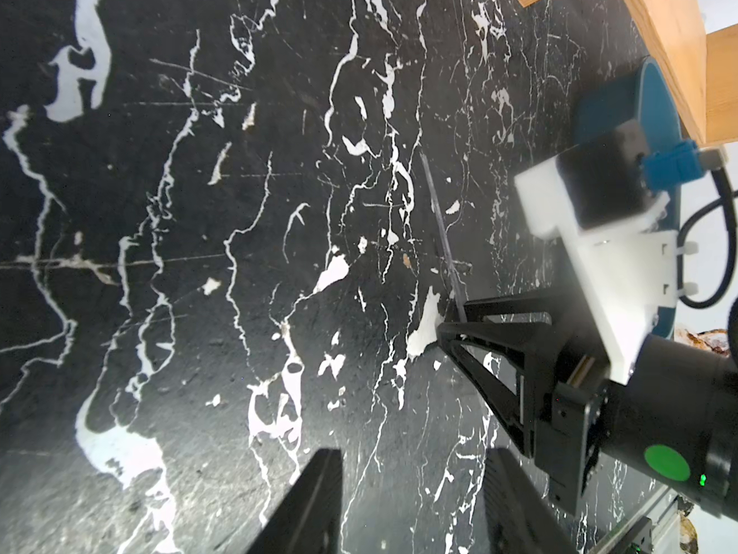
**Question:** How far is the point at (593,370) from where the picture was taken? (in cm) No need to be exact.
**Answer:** I'd estimate 17 centimetres.

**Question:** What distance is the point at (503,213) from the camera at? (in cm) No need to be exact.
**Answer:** It's about 27 centimetres away.

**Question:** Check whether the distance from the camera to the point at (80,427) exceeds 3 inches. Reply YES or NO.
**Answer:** YES.

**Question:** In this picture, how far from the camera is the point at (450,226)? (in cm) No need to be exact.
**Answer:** The depth is 24 centimetres.

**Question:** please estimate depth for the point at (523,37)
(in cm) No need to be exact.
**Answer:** About 29 centimetres from the camera.

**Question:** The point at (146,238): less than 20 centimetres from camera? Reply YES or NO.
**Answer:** YES.

